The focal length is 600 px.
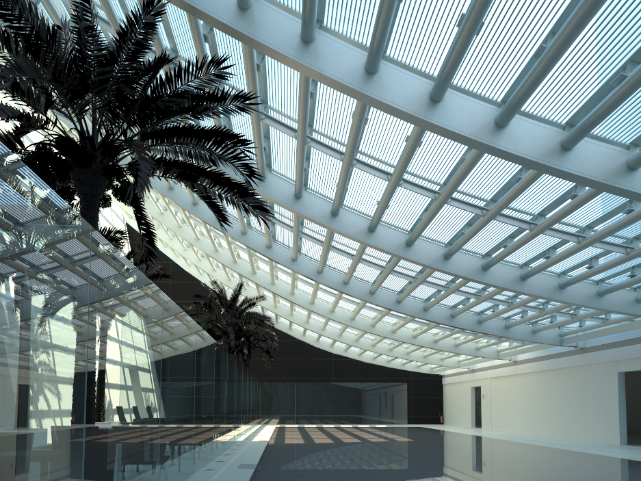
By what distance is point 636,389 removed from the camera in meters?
24.1

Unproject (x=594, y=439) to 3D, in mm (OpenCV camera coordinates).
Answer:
(9127, 6518, 18908)

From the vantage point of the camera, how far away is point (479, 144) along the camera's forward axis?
8.56 m

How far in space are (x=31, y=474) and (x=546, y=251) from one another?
1200cm

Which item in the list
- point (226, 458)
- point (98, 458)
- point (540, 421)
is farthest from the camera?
point (540, 421)

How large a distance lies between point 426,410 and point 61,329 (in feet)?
118

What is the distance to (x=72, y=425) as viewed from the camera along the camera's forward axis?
4270 millimetres

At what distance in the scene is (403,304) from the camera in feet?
66.3

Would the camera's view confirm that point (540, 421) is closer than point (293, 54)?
No

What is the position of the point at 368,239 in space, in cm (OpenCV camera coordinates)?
(113, 0, 1439)

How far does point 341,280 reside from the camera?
2032 cm

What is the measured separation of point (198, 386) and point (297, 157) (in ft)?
16.1

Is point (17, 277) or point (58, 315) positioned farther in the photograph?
point (58, 315)

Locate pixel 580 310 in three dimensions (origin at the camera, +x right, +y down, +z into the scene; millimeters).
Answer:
(7809, 2096, 17831)

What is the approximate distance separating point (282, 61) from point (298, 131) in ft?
8.28

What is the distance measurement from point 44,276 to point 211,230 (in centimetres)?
1997

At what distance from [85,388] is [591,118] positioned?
664cm

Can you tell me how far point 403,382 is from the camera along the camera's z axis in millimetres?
37909

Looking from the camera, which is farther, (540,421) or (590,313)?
(540,421)

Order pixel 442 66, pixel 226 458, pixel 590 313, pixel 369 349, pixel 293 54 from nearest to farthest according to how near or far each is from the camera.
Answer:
pixel 442 66
pixel 293 54
pixel 226 458
pixel 590 313
pixel 369 349

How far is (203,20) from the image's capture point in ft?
29.3

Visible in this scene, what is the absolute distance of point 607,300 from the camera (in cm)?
1434

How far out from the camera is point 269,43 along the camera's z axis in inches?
342
